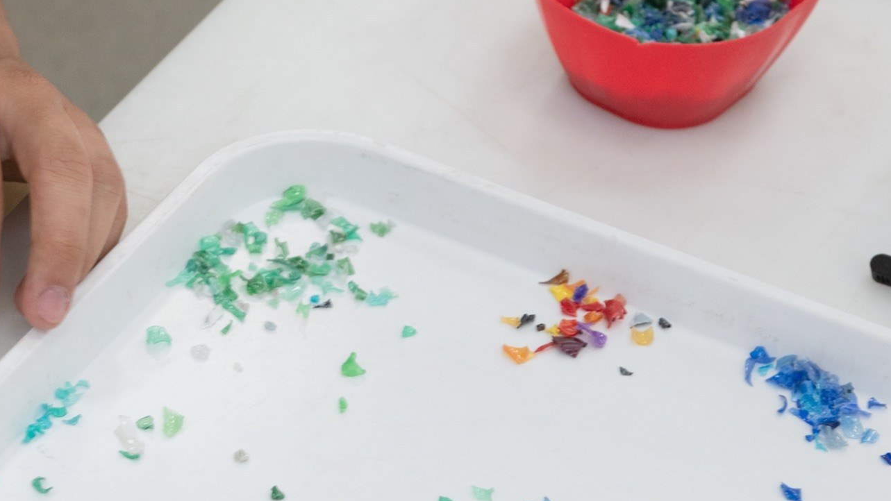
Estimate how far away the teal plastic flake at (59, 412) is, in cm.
79.8
